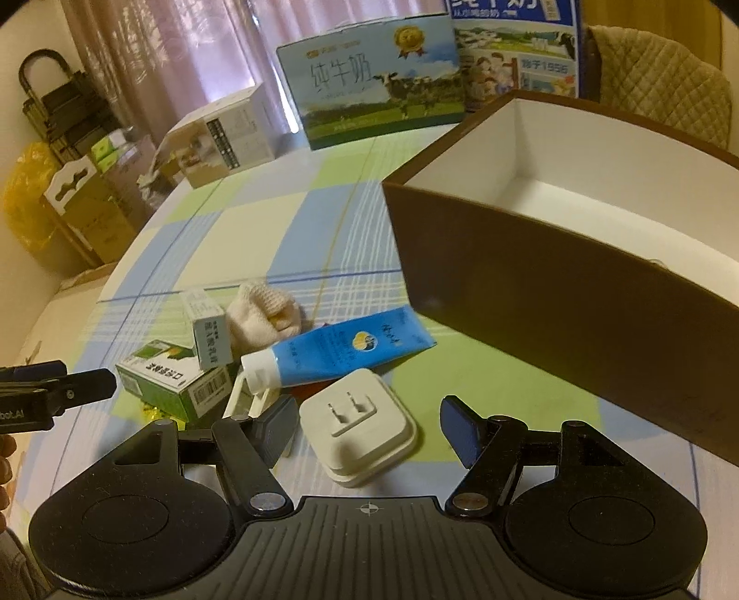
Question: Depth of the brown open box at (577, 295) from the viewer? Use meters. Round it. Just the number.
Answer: 0.16

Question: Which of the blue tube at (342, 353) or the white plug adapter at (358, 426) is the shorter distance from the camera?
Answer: white plug adapter

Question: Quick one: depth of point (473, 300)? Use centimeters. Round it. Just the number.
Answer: 22

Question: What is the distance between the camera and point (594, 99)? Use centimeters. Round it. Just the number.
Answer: 43

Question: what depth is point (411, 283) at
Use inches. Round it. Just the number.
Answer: 10

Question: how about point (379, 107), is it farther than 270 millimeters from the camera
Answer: yes

